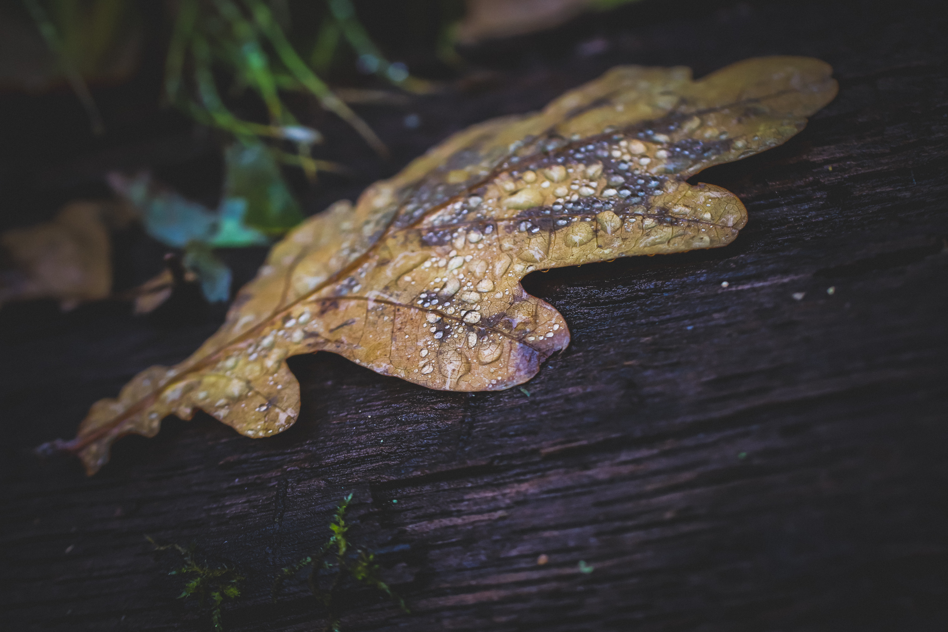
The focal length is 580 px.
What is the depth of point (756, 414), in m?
0.053
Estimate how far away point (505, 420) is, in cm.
5.9
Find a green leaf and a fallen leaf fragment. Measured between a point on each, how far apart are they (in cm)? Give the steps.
Green leaf: at (259, 188), depth ≈ 8.7 cm
Fallen leaf fragment: at (477, 245), depth ≈ 6.5 cm
Offset across the image ≈ 3.5 cm
Depth offset = 8.7 − 6.5 = 2.2 cm
Distance = √(offset across the image² + depth offset²) = √(3.5² + 2.2²) = 4.1 cm
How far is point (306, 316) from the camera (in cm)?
6.9
